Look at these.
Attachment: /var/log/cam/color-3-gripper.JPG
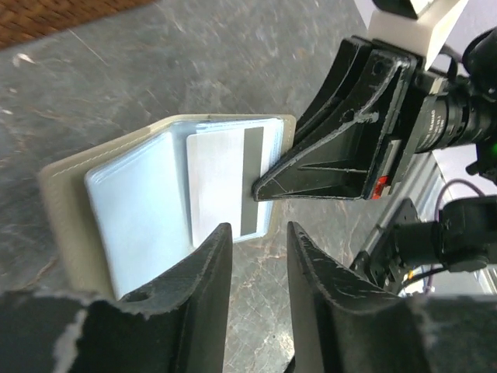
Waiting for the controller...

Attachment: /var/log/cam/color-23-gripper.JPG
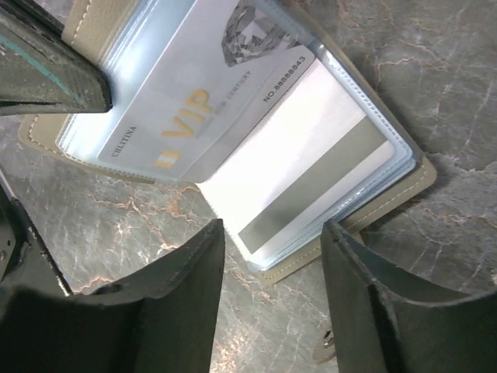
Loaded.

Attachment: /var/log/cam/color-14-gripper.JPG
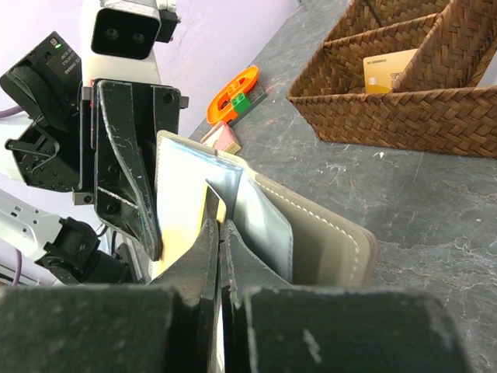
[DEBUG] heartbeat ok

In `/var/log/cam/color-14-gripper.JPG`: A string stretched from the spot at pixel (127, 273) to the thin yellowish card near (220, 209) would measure 19.3 inches.
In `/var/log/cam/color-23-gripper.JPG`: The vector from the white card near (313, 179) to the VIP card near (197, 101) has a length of 2.3 inches.
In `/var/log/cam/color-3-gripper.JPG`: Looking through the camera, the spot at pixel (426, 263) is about 18.0 inches away.
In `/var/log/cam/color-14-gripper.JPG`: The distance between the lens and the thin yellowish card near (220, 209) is 5.7 inches.
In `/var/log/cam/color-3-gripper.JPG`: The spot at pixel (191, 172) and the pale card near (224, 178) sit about 0.9 inches from each other.
